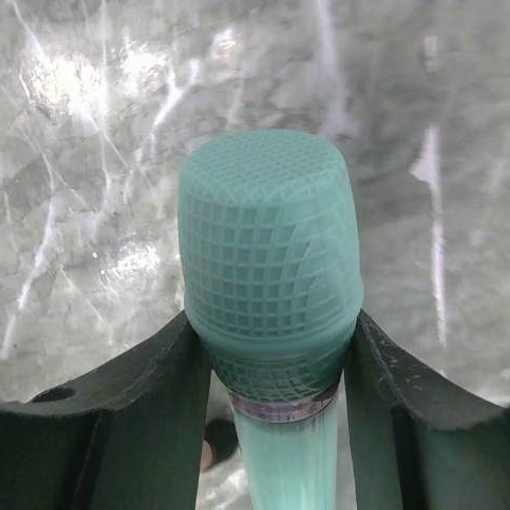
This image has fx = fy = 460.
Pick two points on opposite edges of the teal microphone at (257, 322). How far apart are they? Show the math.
Physical size ≈ 4.0 cm
Endpoints: (194, 329), (359, 313)
Apparent size = √((359 - 194)² + (329 - 313)²) = 166 px
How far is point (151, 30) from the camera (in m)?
0.15
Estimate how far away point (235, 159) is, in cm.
9.7
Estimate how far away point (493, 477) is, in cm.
4.4
